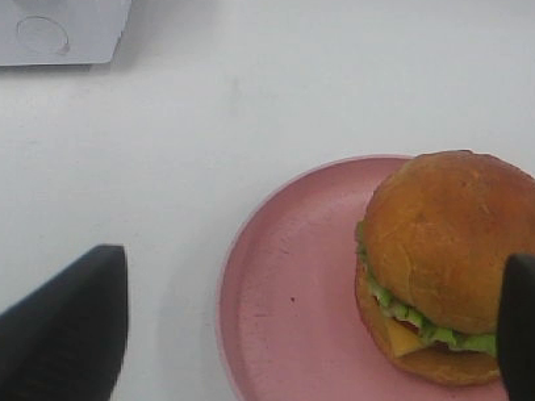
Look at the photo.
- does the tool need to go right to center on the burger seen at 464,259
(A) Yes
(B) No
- A
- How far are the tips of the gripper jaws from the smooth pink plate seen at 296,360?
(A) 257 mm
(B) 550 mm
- A
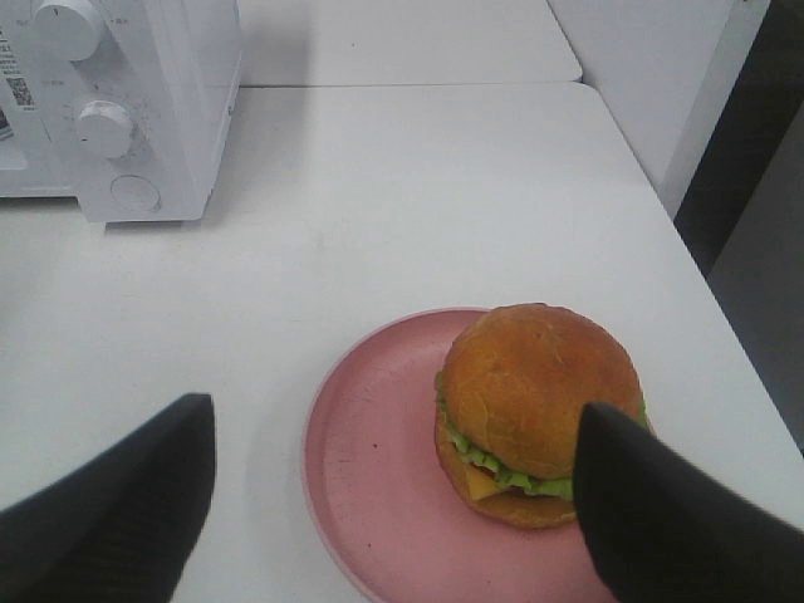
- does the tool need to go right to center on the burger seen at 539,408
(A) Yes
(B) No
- A
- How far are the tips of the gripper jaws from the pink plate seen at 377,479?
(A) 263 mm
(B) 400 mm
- A
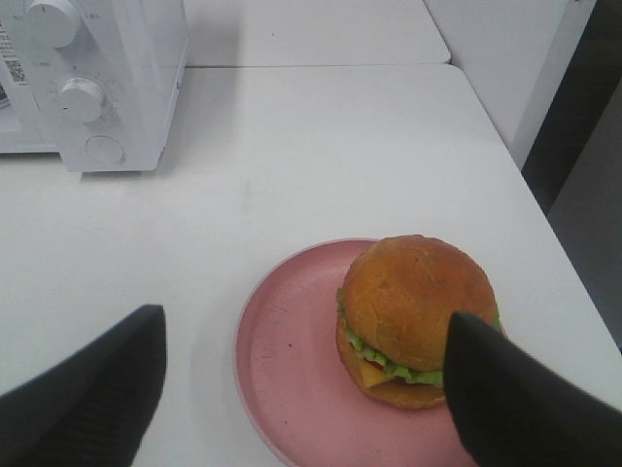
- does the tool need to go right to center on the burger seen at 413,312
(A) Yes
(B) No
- A
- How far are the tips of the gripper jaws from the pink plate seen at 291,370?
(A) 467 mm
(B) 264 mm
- B
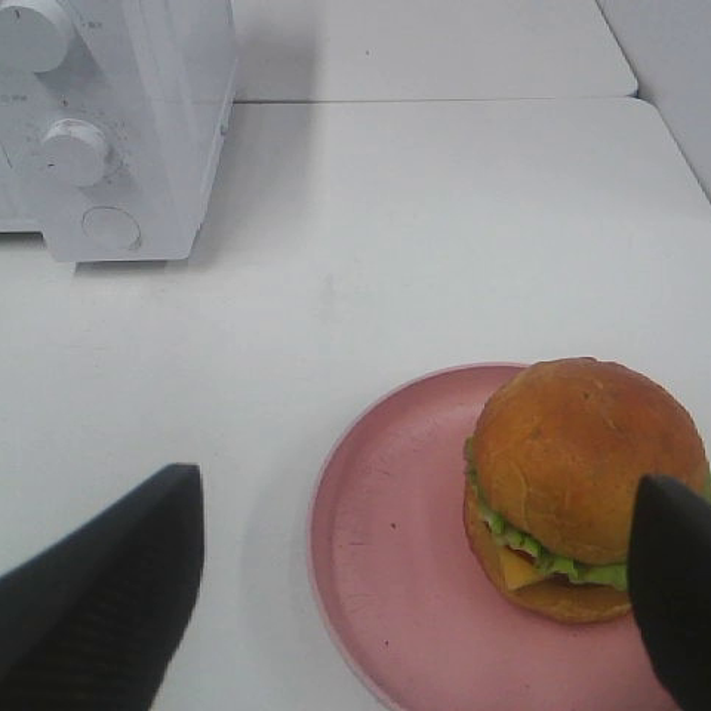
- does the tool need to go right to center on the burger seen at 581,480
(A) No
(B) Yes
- B
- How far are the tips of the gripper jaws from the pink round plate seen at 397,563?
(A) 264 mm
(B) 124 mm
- A
